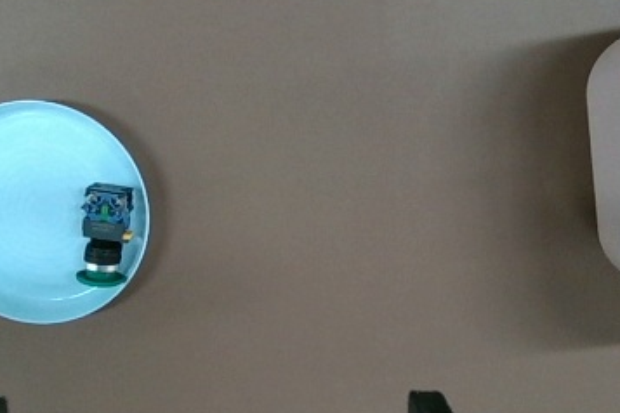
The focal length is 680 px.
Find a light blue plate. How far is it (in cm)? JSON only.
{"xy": [9, 177], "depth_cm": 55.3}
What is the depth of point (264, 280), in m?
0.557
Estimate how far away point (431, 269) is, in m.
0.550
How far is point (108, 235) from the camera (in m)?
0.534
